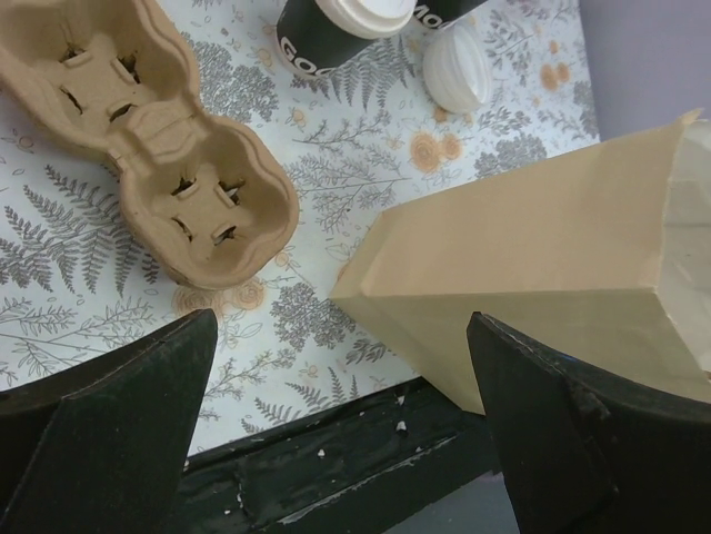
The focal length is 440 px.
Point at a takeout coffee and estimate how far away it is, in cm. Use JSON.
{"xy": [322, 33], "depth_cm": 33.5}
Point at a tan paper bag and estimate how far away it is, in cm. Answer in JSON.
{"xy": [581, 247], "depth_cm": 21.3}
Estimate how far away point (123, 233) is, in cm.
31.9
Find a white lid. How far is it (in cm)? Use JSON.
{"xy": [458, 71], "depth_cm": 44.4}
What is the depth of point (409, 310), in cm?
32.4
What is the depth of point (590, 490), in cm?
7.6
